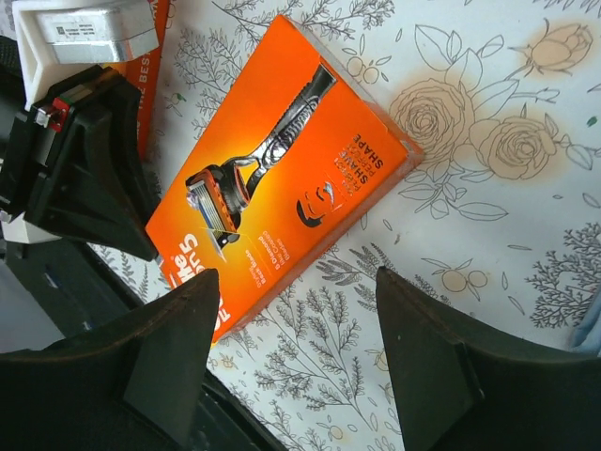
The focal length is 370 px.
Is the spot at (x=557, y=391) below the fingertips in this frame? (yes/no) Yes.
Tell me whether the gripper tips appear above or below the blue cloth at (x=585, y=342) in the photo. Above.
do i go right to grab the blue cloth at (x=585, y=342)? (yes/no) Yes.
